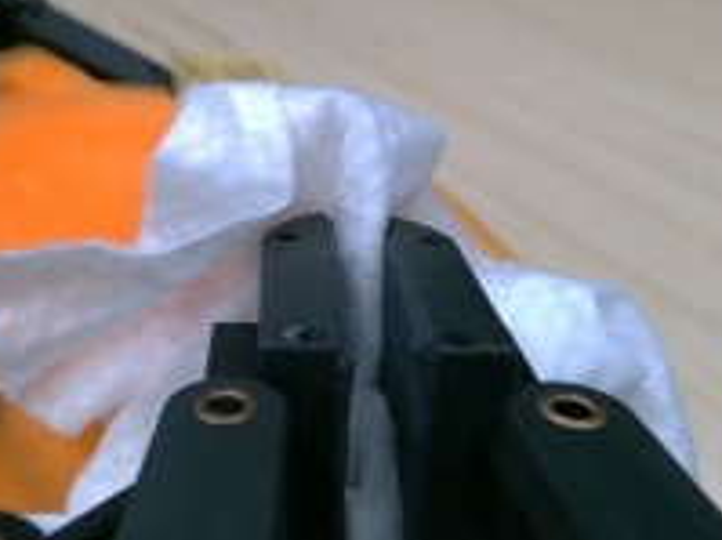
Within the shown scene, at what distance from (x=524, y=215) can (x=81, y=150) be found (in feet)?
0.662

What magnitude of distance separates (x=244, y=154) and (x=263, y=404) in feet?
0.135

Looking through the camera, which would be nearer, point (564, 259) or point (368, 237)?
point (368, 237)

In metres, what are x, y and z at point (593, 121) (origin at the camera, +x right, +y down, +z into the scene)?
(0.096, -0.063, 0.339)

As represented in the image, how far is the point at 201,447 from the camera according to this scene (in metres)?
0.063

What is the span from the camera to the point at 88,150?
0.395ft

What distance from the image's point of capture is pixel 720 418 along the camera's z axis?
0.752 ft

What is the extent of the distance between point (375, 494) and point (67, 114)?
86 mm

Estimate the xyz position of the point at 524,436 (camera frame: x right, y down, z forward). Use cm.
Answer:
(1.3, 1.4, 6.7)

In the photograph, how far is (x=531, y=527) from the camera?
67mm

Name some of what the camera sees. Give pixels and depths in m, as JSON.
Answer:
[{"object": "crumpled white wipe", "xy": [230, 222], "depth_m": 0.097}]

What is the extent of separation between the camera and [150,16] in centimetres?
43.3

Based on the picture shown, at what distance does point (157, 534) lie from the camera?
0.054m

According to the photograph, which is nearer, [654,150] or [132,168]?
[132,168]

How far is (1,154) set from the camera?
4.87 inches

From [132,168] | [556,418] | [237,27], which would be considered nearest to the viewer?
[556,418]

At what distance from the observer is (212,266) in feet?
0.324

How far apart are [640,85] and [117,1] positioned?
0.293 meters
